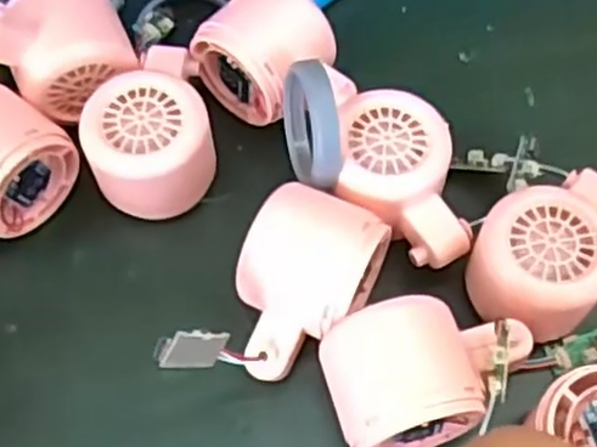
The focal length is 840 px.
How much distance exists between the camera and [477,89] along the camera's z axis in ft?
1.47

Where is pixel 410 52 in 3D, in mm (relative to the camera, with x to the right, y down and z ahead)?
(62, -94, 461)

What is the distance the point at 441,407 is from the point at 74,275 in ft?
0.60

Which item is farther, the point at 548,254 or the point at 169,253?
the point at 169,253

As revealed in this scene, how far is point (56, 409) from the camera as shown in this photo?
0.37m

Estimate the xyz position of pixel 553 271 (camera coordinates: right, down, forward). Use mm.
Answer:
(106, 20, 344)

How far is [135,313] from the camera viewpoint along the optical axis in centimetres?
38.9

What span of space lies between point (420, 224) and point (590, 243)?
0.07m

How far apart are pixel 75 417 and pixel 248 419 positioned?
0.07m

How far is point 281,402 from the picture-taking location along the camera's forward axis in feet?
1.21

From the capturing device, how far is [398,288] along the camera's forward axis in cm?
40.3

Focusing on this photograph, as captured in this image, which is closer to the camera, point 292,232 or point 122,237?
point 292,232

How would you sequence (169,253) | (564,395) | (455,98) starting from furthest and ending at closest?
1. (455,98)
2. (169,253)
3. (564,395)

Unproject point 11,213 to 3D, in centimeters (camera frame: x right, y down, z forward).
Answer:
(-13.2, -0.5, 38.7)

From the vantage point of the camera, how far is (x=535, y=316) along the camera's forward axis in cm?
34.7

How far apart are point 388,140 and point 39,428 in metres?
0.20

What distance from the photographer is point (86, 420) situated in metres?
0.37

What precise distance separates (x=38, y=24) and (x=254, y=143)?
0.12m

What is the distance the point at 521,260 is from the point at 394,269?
0.07 m

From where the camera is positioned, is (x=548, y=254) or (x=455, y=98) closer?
(x=548, y=254)

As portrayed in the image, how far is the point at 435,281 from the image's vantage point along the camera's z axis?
15.68 inches

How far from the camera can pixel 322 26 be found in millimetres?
408

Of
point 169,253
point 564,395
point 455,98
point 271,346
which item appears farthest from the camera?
point 455,98
